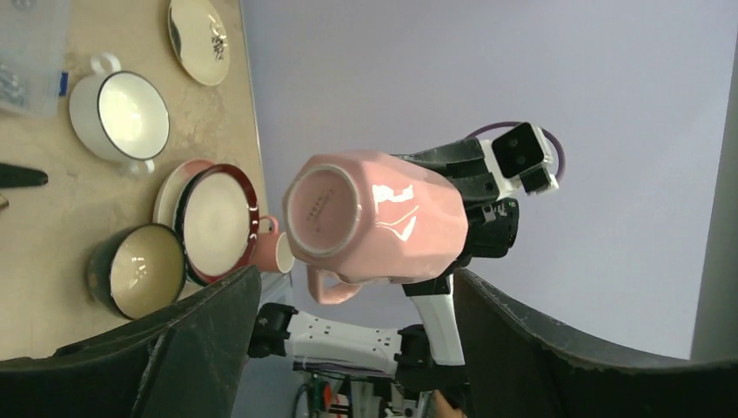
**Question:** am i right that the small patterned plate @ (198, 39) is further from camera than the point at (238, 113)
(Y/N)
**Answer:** N

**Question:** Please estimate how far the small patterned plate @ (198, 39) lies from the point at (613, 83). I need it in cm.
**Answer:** 76.4cm

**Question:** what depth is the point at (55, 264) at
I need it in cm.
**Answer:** 42.1cm

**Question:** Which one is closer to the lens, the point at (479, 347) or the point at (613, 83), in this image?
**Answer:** the point at (479, 347)

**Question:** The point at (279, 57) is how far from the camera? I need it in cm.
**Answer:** 85.5cm

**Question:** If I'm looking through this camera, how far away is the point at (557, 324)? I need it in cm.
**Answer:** 8.9cm

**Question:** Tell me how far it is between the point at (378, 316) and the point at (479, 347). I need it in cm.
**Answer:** 86.9cm

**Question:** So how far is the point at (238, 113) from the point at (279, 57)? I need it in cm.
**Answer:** 17.8cm

